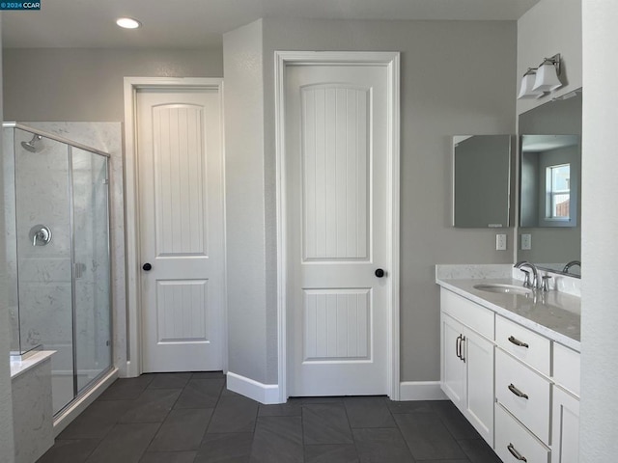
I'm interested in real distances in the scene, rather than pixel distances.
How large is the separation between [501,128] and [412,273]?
119 centimetres

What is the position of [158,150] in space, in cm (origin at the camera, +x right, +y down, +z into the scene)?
(-124, -66, 320)

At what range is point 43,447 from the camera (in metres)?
2.16

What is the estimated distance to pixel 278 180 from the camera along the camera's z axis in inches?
105

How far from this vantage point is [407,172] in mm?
2725

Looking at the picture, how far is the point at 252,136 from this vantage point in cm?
271

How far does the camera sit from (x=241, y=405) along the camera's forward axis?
269 centimetres

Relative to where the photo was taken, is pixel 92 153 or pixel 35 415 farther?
pixel 92 153

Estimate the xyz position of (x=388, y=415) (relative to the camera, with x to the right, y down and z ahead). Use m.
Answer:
(0.52, 1.21, 2.55)

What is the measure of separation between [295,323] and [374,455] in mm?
972

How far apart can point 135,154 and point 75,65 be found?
86cm

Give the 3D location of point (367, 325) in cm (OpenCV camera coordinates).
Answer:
(42, 68, 280)

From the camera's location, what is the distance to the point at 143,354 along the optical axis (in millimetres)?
3248

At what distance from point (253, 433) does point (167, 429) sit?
543 mm

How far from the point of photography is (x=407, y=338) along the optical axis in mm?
2768

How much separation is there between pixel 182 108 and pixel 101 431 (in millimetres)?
2398

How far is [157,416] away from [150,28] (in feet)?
8.80

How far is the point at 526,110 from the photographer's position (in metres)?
2.61

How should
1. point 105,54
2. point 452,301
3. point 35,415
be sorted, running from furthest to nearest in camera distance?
point 105,54
point 452,301
point 35,415

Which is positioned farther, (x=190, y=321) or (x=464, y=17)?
(x=190, y=321)

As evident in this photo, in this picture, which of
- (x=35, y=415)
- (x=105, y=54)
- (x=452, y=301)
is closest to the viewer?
(x=35, y=415)

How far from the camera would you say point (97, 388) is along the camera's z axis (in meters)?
2.85
